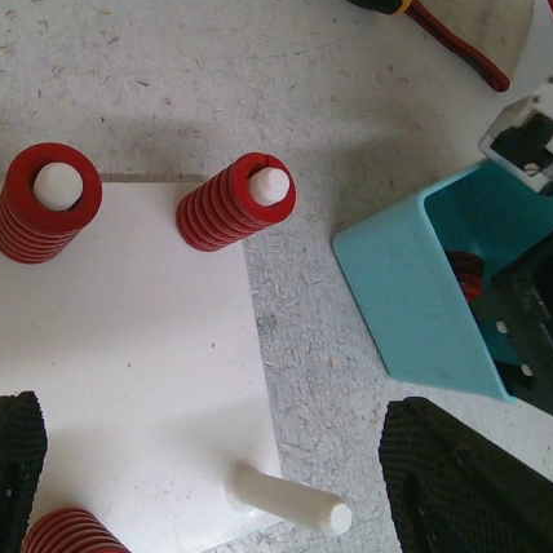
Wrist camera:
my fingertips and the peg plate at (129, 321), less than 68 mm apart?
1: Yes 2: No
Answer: 2: No
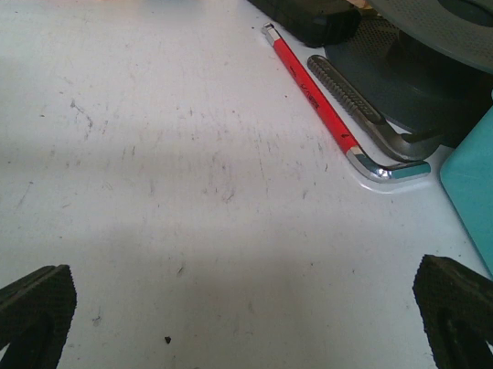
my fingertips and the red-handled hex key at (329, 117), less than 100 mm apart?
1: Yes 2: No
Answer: 2: No
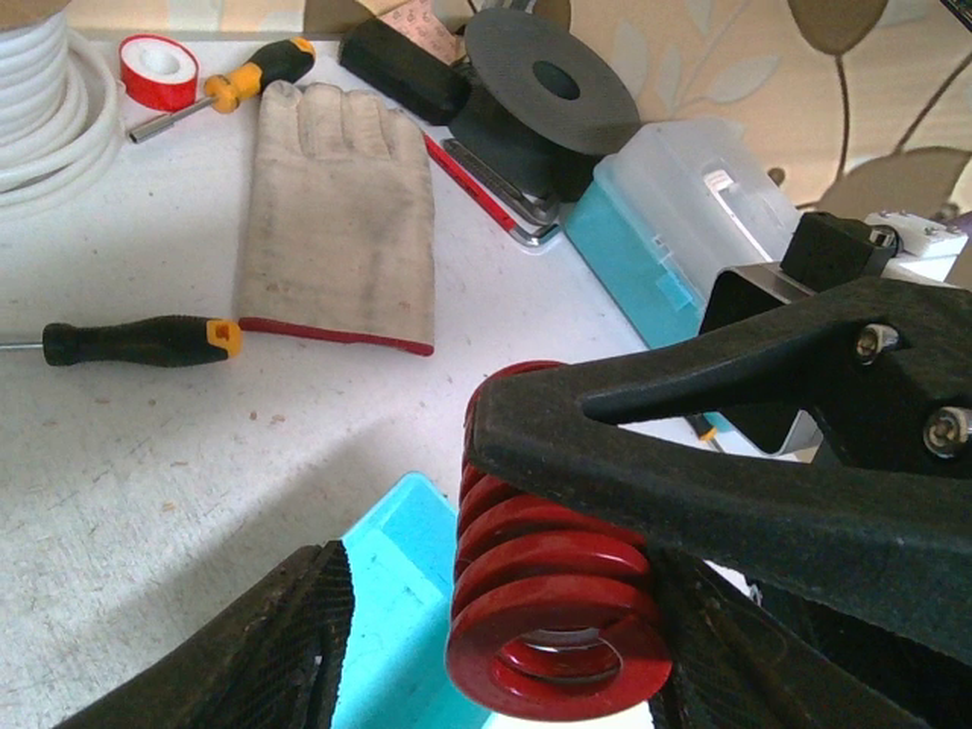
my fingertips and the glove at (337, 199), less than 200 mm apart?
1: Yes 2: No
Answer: 2: No
